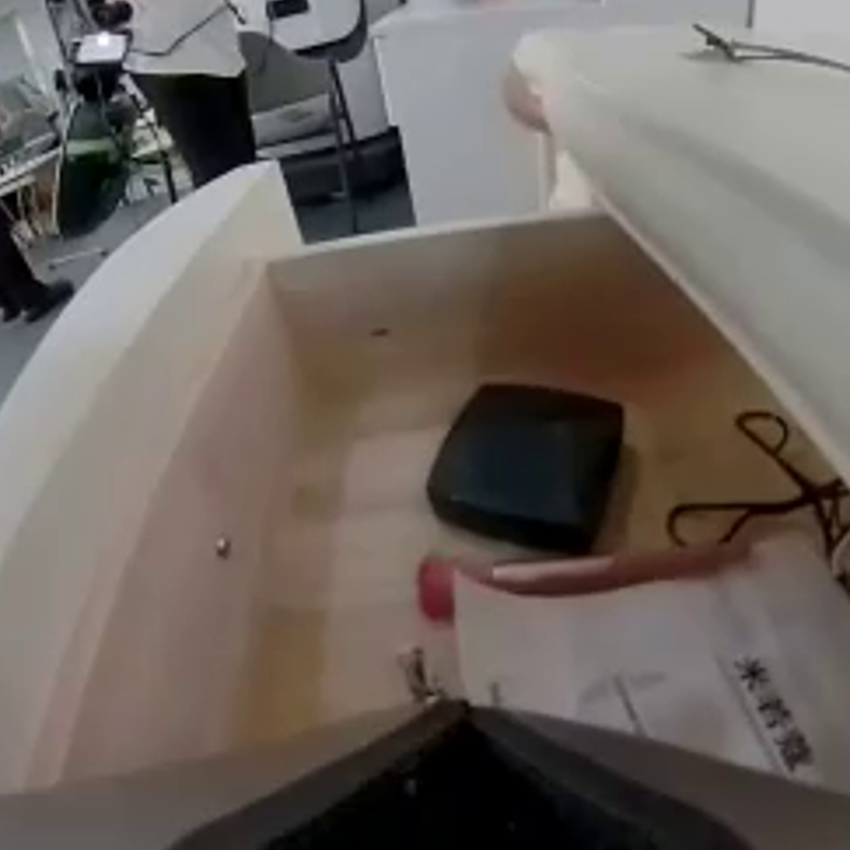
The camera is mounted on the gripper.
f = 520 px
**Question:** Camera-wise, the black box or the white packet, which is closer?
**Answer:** the white packet

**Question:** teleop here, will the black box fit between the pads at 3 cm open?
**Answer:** no

